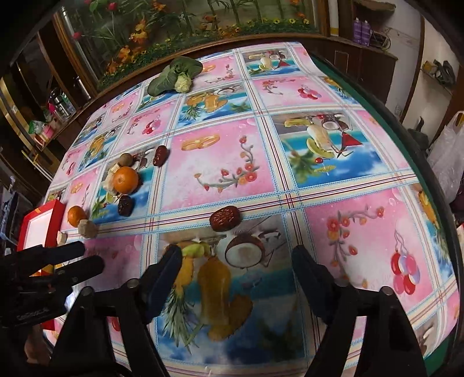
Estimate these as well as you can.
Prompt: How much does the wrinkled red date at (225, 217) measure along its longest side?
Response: 2.9 cm

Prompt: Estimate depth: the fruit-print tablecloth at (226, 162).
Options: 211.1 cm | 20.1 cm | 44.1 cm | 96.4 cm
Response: 20.1 cm

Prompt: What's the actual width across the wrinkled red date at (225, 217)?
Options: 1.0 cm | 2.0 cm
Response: 2.0 cm

